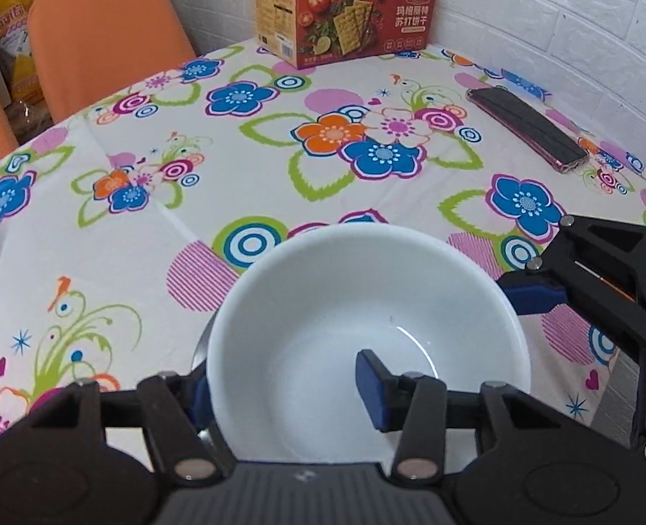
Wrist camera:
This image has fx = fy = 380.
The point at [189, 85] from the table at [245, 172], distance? Around 0.201 m.
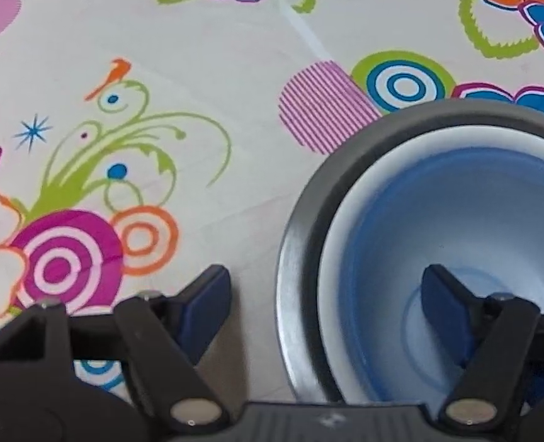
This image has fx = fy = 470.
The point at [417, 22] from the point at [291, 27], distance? Around 0.074 m.
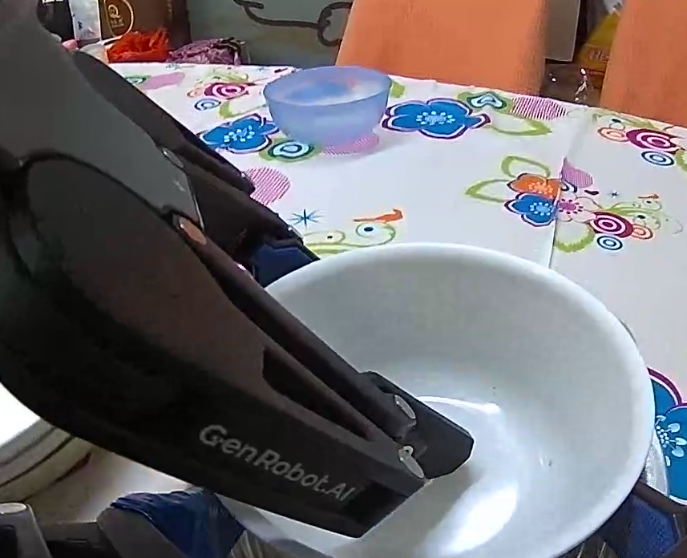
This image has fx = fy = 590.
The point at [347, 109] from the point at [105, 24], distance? Around 1.656 m.
